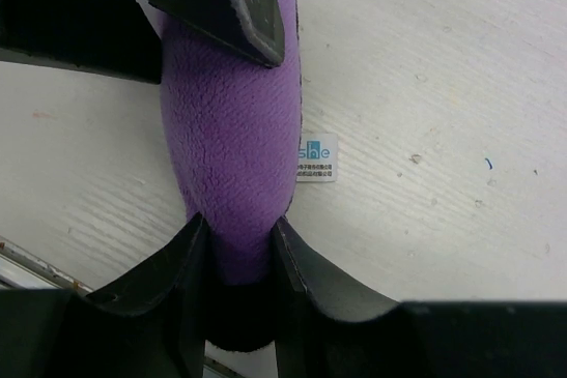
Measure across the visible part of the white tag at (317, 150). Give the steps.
Actual size: about 2.1 cm
Endpoints: (316, 181), (318, 133)
Apparent size = sqrt((318 - 316)^2 + (181 - 133)^2) = 48 px
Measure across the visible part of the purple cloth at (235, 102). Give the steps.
Actual size: about 4.6 cm
Endpoints: (162, 102), (300, 102)
Apparent size = 300 - 162 = 138 px
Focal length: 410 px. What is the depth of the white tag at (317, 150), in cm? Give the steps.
Distance from the camera = focal length * actual size / apparent size = 410 * 2.1 / 48 = 17.9 cm
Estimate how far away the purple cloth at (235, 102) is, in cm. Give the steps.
Distance from the camera = focal length * actual size / apparent size = 410 * 4.6 / 138 = 13.7 cm
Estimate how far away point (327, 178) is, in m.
0.175
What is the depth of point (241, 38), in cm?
10.0
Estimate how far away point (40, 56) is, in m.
0.109
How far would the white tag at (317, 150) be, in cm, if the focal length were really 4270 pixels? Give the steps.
Distance from the camera = focal length * actual size / apparent size = 4270 * 2.1 / 48 = 186.8 cm
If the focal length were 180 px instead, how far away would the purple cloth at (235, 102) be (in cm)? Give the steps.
Distance from the camera = focal length * actual size / apparent size = 180 * 4.6 / 138 = 6.0 cm
